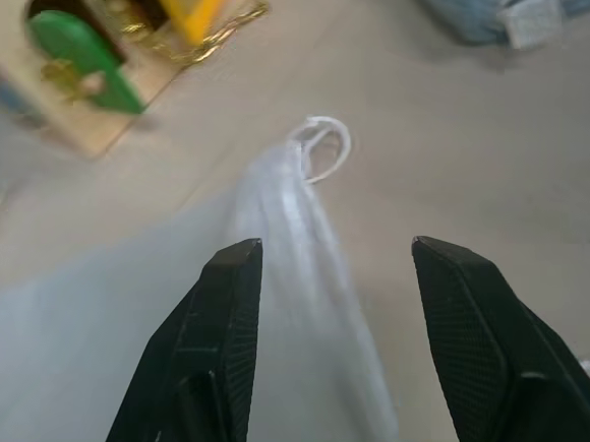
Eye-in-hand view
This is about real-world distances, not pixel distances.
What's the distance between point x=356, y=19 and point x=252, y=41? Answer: 88 mm
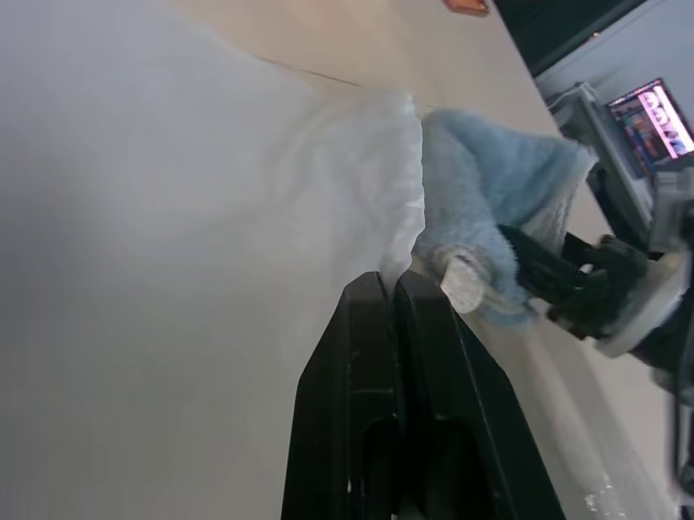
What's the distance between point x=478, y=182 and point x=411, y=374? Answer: 209 mm
